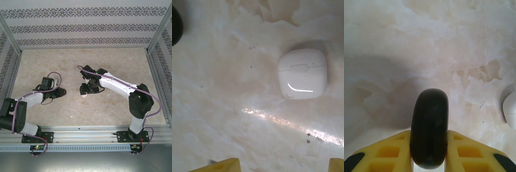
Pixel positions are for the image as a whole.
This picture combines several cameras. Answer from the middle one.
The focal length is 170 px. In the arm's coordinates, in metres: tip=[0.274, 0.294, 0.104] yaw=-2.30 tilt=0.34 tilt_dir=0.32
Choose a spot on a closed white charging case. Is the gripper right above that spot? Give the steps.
Closed white charging case: pixel (302, 73)
Spot straight below the gripper: (310, 110)
Gap right in the image ≈ -0.005 m
Gap up in the image ≈ 0.042 m
Image right, in the arm's axes = (cos(yaw), sin(yaw)) = (cos(-2.30), sin(-2.30)) = (-0.666, -0.746)
Image up, in the arm's axes = (-sin(yaw), cos(yaw)) = (0.746, -0.666)
Move = gap right · image right + gap up · image up = -0.005 · (-0.666, -0.746) + 0.042 · (0.746, -0.666) = (0.035, -0.024) m
Target = tip + move = (0.274, 0.294) + (0.035, -0.024) = (0.309, 0.270) m
Distance to move = √(0.035² + (-0.024)²) = 0.042 m
Lined up (within 0.02 m)? 0.042 ≥ 0.02, so no
